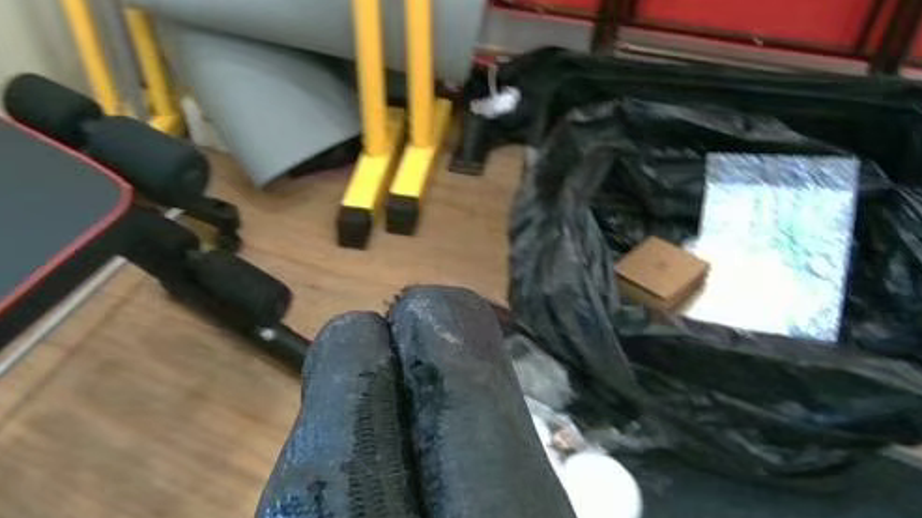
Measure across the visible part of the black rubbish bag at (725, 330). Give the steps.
True size ≈ 44.6 cm
Opposite edges: (720, 468), (736, 89)
Size in the image = √((736 - 720)² + (468 - 89)²) = 379 px
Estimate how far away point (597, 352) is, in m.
0.784
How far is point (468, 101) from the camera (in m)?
1.354
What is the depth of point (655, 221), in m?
0.969
